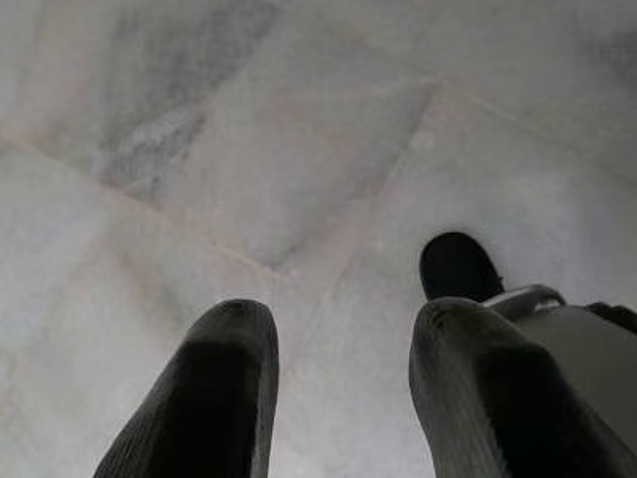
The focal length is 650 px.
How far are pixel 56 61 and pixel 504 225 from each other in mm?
524

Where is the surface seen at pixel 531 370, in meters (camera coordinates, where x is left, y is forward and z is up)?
(-0.023, 0.071, -0.015)

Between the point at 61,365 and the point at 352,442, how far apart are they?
34.6cm

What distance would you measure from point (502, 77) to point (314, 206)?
0.224 metres

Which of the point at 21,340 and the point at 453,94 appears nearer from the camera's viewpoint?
the point at 453,94

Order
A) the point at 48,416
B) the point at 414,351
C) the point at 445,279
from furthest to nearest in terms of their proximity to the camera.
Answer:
the point at 48,416 → the point at 445,279 → the point at 414,351

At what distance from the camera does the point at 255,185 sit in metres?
0.688

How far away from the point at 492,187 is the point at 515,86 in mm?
99

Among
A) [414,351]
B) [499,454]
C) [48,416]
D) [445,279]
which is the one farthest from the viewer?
[48,416]

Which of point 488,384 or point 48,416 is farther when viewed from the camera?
point 48,416

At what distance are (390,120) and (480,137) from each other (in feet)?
0.294

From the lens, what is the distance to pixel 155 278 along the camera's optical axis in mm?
708

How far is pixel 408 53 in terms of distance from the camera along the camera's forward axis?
66.2cm

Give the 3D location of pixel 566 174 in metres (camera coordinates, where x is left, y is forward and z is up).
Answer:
(-0.239, 0.635, 0.061)

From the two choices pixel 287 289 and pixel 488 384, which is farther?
pixel 287 289

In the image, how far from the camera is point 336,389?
0.670 metres

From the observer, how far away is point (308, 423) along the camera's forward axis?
0.675 m

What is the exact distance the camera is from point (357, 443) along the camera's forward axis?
66.6cm

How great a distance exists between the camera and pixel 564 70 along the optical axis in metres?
0.637

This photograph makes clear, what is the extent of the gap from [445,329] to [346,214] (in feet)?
1.916

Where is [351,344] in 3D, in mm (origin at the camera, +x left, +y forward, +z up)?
(-34, 667, -110)

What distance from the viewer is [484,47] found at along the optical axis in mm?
650

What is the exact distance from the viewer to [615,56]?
2.066 ft
